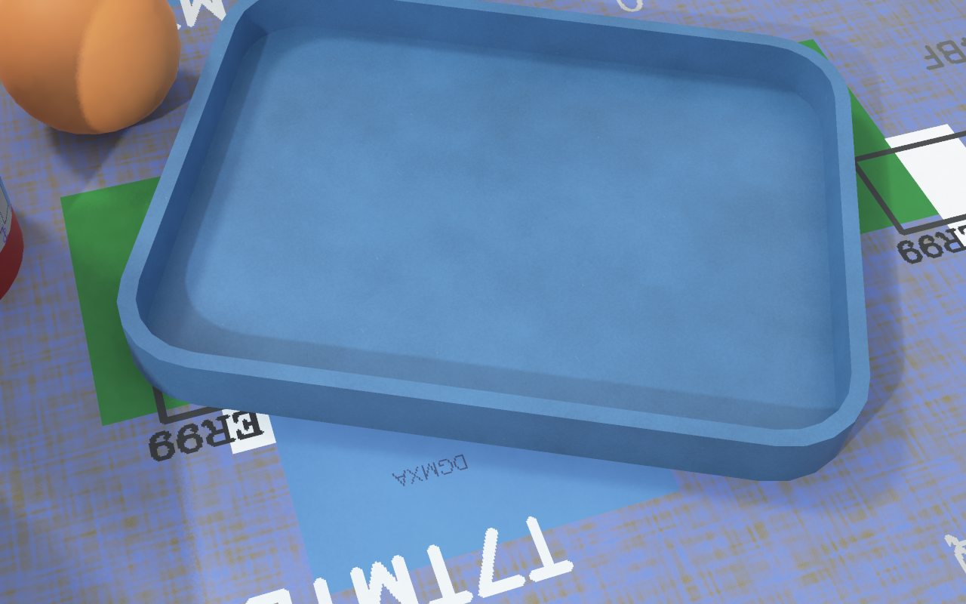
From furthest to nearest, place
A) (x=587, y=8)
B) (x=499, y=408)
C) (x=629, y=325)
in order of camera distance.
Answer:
(x=587, y=8) > (x=629, y=325) > (x=499, y=408)

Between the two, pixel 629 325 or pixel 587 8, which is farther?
pixel 587 8

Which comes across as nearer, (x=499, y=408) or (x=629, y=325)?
(x=499, y=408)

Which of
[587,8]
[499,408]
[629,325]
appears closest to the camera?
[499,408]

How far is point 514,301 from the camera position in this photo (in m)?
0.39

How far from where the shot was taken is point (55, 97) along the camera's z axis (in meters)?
0.39

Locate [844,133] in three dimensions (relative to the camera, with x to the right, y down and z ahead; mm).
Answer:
(121, -56, 414)

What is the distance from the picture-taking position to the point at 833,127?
421 mm

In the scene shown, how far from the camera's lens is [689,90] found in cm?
44.8

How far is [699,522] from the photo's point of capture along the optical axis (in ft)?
1.14

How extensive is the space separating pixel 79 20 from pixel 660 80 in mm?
201

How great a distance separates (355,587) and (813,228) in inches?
7.58

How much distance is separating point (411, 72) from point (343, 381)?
0.480 ft

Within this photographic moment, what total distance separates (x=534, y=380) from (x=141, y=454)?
0.380ft

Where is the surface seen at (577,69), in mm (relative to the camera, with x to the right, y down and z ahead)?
(35, -85, 452)

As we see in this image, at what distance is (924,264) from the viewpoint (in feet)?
1.34

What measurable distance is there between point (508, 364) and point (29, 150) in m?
0.18

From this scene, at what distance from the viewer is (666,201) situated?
415 millimetres

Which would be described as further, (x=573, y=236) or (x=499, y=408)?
(x=573, y=236)

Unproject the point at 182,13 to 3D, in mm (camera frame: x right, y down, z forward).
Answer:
(-113, -108, 465)

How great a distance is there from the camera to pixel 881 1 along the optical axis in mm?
487

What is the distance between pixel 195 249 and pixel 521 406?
0.12 meters

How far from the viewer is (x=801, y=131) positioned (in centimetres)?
43.8
